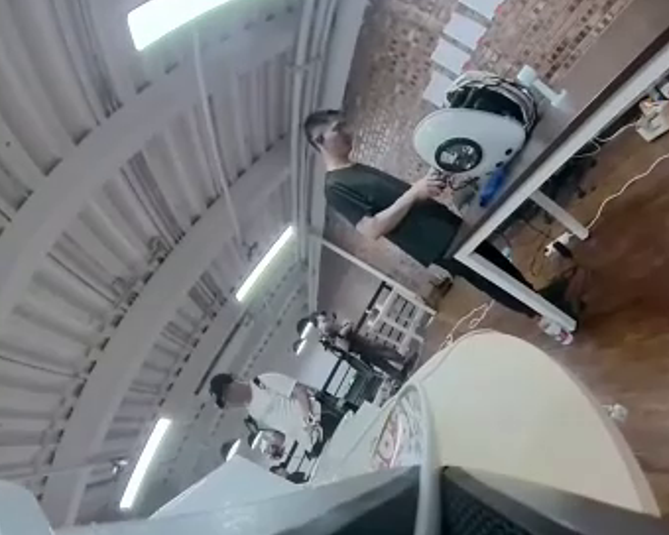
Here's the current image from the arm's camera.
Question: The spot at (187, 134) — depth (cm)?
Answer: 238.5

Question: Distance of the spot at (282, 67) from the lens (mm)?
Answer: 2833

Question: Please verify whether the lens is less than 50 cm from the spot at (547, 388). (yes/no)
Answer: Yes

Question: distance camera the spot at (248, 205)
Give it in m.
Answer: 3.231

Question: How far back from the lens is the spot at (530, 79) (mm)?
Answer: 756

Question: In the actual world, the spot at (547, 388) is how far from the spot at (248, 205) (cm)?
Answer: 330.1

